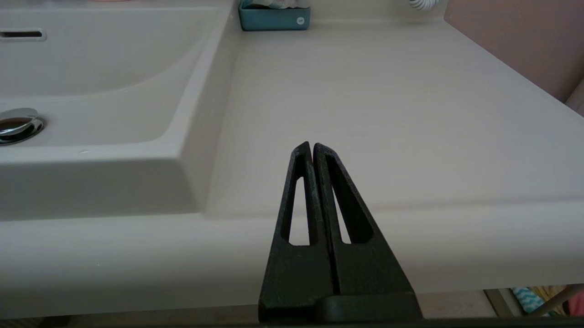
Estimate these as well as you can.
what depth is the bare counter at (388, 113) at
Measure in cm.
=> 33.5 centimeters.
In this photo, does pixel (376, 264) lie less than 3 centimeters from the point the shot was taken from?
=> No.
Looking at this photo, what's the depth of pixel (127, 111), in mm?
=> 423 millimeters.
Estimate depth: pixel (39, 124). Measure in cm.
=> 41.4 centimeters.
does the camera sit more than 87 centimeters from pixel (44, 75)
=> No.
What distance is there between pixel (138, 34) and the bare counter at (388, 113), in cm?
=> 38.2 centimeters.
